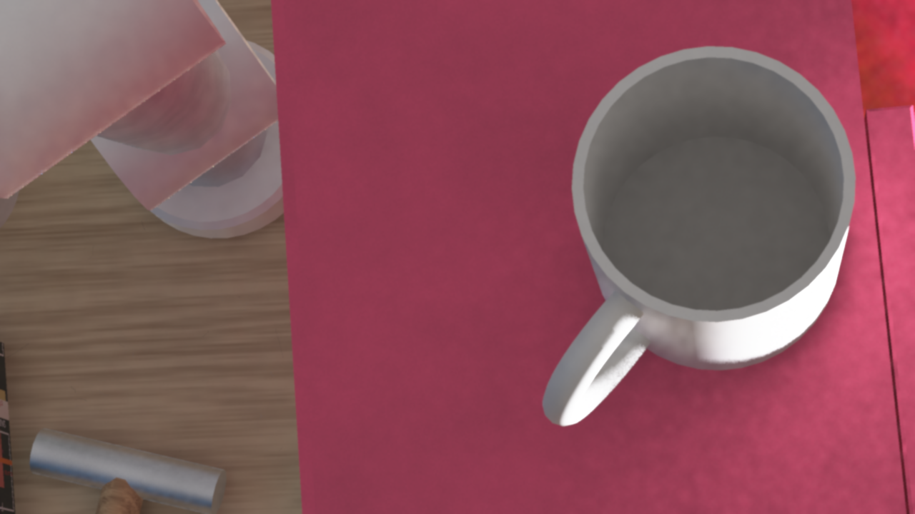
Q1. Is the hammer at (127, 474) set back farther from the camera than the mug at (704, 218)?
1) Yes 2) No
A1. 1

Q2. Measure how far the mug at (704, 218) and pixel (260, 159) are from each other.
1) 1.2 ft 2) 2.3 ft
A2. 2

Q3. between pixel (862, 135) and pixel (296, 488) which is further from camera
1) pixel (862, 135) 2) pixel (296, 488)
A3. 2

Q4. Of pixel (246, 368) and pixel (799, 432), which lies nearer to the camera?
1) pixel (246, 368) 2) pixel (799, 432)
A4. 2

Q5. Distance from pixel (799, 432) to the hammer at (127, 474)?
1) 2.4 ft 2) 3.7 ft
A5. 1

Q6. Compute the depth of pixel (260, 159) in camera coordinates.
1) 4.5 ft 2) 8.9 ft
A6. 1

Q7. In this picture, how far from the camera is pixel (200, 490)?
1) 25.3 ft 2) 14.2 ft 3) 7.9 ft 4) 4.4 ft
A7. 4

Q8. At what distance from the camera does pixel (104, 453) appear?
1) 6.6 ft 2) 4.5 ft
A8. 2

